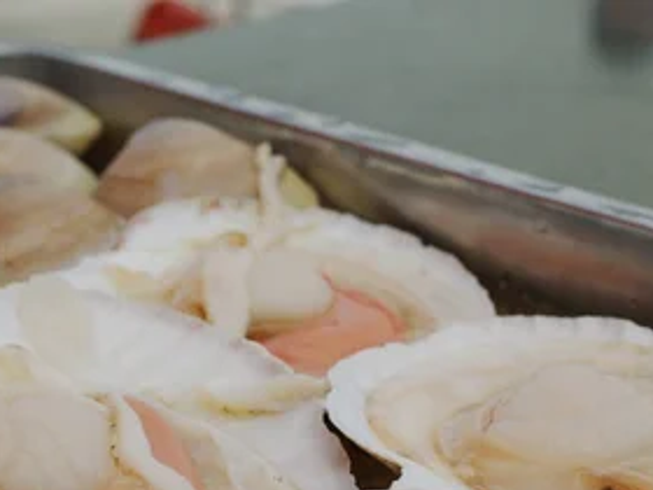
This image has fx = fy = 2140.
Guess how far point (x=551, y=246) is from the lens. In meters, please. 0.495 meters
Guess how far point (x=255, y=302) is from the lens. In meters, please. 0.485 meters
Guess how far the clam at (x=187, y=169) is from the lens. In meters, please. 0.551 meters
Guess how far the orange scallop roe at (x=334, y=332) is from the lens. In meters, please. 0.487 meters
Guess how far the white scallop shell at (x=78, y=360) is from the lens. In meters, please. 0.456 meters
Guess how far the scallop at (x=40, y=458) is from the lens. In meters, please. 0.402 meters
